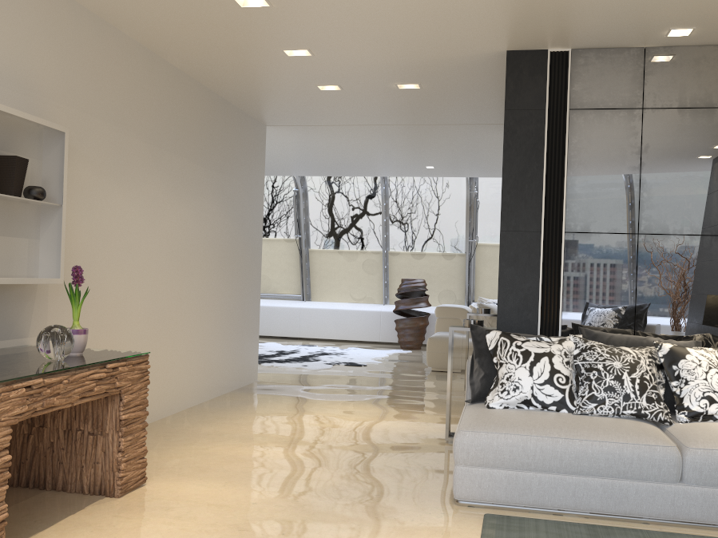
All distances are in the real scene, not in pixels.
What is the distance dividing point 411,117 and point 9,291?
456cm

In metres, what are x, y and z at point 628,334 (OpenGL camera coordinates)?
(1.89, -0.46, -4.94)

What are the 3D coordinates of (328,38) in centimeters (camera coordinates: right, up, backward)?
(-21, 163, -505)

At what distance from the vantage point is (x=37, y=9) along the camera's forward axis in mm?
4171

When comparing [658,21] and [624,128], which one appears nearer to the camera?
[658,21]

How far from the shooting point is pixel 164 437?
5.17 m

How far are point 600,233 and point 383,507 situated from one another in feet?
8.27

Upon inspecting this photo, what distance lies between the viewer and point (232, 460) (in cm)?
459

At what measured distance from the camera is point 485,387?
14.7ft

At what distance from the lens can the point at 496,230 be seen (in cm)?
1275

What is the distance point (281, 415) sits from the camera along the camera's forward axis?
20.1 ft

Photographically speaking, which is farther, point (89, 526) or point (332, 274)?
point (332, 274)

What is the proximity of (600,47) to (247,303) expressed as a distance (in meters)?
4.39

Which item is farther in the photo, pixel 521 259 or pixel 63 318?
pixel 521 259

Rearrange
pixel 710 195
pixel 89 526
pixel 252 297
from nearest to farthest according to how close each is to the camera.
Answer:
pixel 89 526 < pixel 710 195 < pixel 252 297

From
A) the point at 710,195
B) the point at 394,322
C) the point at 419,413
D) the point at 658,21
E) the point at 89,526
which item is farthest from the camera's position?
the point at 394,322

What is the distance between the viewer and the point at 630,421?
4.02 meters

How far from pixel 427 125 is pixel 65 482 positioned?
5313 mm

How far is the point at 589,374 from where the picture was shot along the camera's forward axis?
4212 mm

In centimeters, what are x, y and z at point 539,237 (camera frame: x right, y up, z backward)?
(130, 23, -507)

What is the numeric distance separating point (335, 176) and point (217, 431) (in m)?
7.06

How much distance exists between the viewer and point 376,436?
543cm

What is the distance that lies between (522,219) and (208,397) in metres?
3.45
